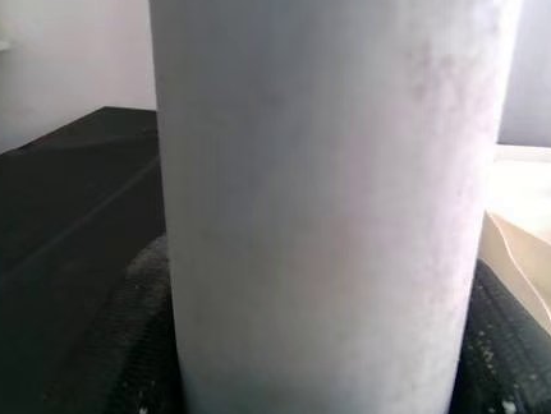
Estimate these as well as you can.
Straight-line distance, the leg at pixel x=326, y=183 to pixel x=237, y=405: 2.8cm.
Pixel x=492, y=326 has a depth from the camera of 6.5cm.
As far as I can tell, the leg at pixel x=326, y=183 is 5.1cm from the camera.
Pixel x=480, y=408 has a depth from the camera of 6.1cm.
Comparing pixel x=5, y=114 and pixel x=152, y=290, the more distant object is pixel x=5, y=114.
The estimated depth of pixel x=237, y=405 from the camera is 5.9cm.
Pixel x=451, y=290 lies at roughly 5.7cm from the camera.
The distance from the camera to pixel x=162, y=304 comes out to 6.7cm.
